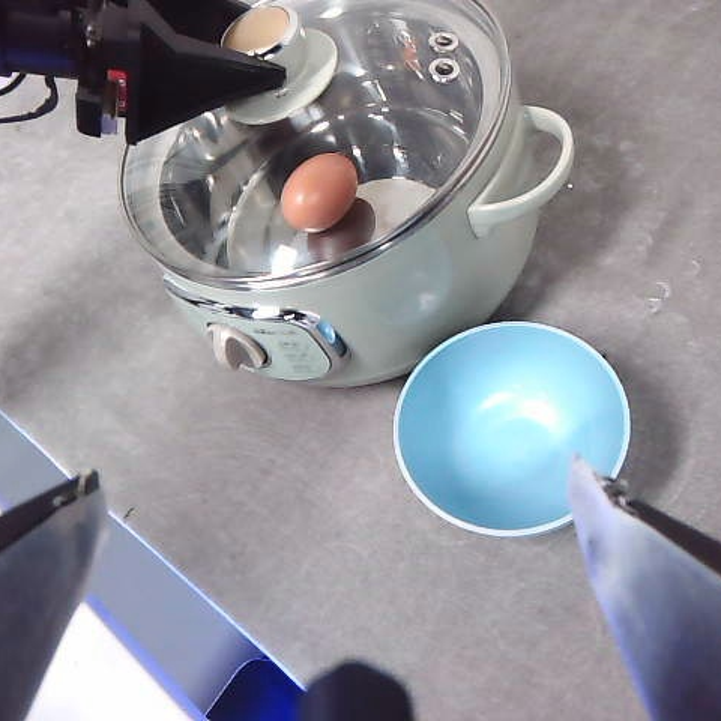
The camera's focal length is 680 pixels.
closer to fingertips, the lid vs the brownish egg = The brownish egg
